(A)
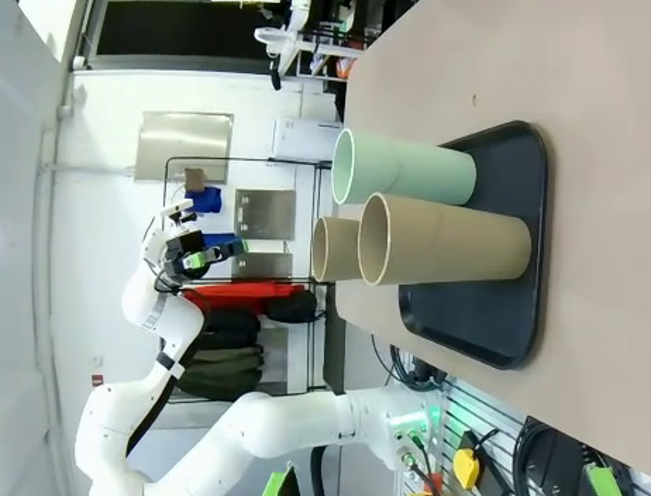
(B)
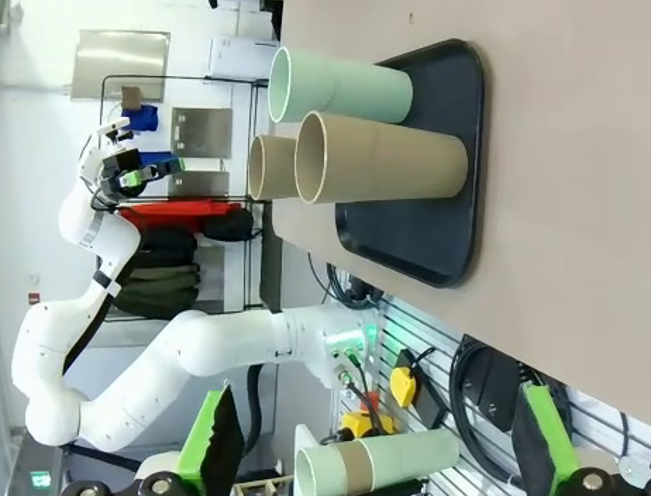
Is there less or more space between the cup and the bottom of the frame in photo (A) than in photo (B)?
less
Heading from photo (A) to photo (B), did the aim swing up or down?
down
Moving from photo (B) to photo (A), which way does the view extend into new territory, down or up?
up
